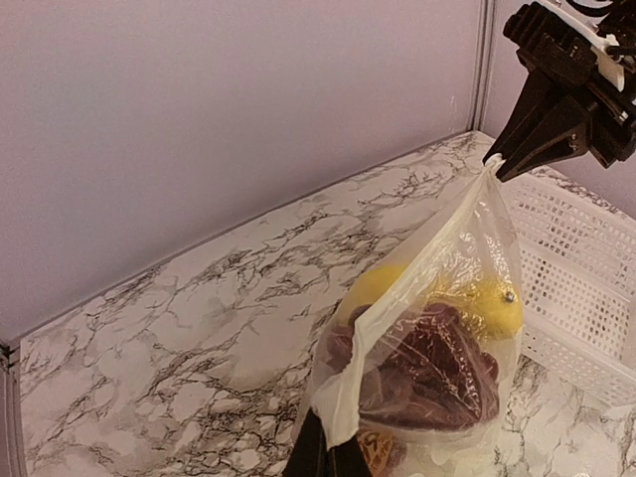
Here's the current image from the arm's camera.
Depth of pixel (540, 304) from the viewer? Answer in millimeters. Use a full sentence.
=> The depth of pixel (540, 304) is 389 millimeters.
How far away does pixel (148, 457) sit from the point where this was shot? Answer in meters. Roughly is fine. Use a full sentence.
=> In camera coordinates, pixel (148, 457) has a depth of 0.28 meters.
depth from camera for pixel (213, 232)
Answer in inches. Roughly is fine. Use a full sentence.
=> Seen from the camera, pixel (213, 232) lies at a depth of 22 inches.
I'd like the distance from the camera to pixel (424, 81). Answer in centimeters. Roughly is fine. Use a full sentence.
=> The distance between the lens and pixel (424, 81) is 65 centimeters.
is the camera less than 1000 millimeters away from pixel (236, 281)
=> Yes
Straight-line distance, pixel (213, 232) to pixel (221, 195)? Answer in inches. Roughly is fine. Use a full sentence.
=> Going straight from pixel (213, 232) to pixel (221, 195) covers 3 inches.
